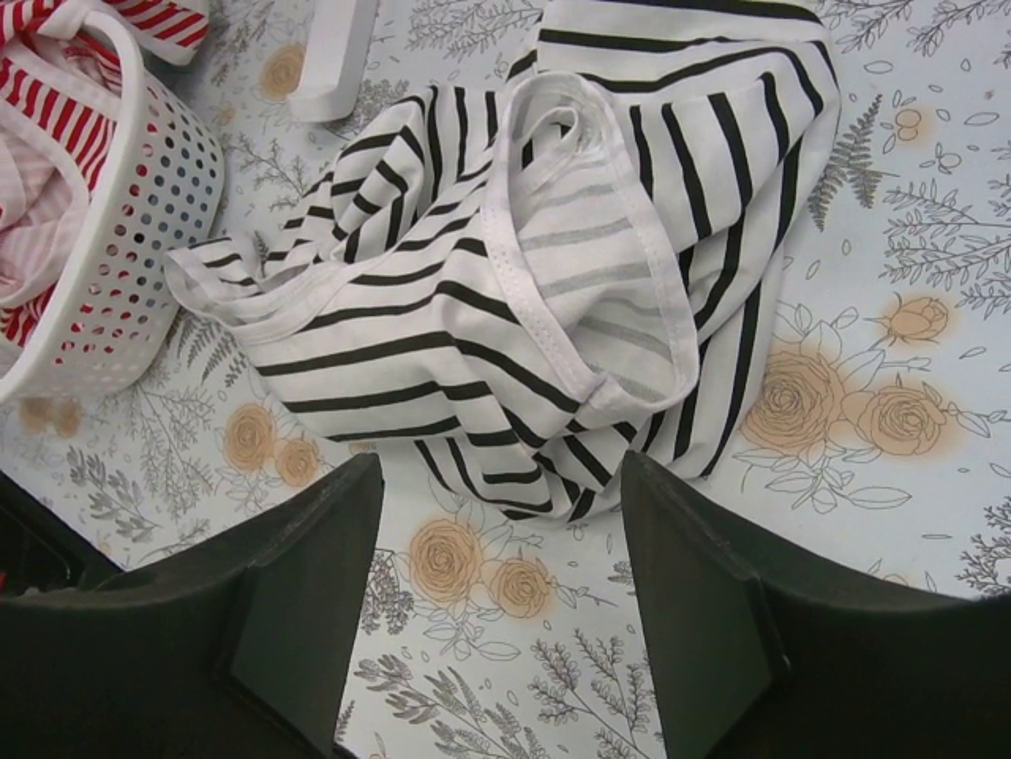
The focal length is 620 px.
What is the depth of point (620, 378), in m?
0.226
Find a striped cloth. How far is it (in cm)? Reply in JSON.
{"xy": [525, 280], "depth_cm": 20.8}
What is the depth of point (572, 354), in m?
0.201
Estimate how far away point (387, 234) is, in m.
0.291
